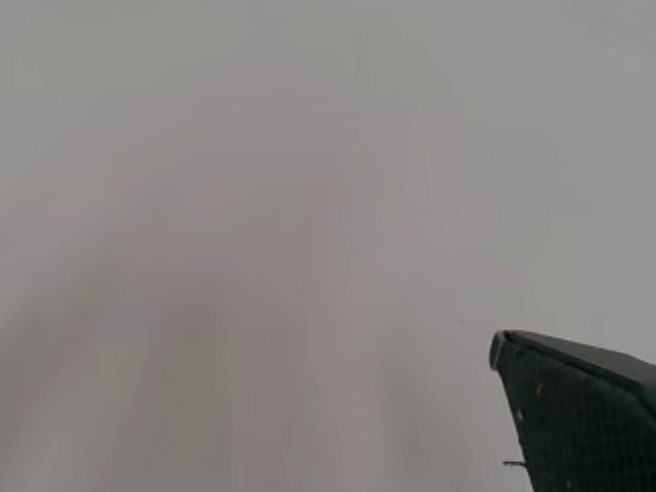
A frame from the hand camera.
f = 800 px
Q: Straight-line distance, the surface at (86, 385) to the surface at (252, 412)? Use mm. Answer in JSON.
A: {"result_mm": 34}
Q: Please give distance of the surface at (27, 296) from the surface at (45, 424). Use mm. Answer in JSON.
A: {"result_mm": 36}
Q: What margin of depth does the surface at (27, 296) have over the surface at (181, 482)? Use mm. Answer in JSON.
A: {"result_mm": 25}
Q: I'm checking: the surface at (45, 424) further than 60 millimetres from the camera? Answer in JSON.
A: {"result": true}
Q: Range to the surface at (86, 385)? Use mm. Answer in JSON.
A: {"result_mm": 156}
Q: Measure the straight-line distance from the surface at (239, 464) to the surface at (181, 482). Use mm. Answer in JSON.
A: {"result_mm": 12}
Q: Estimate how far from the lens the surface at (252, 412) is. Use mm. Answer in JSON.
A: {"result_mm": 162}
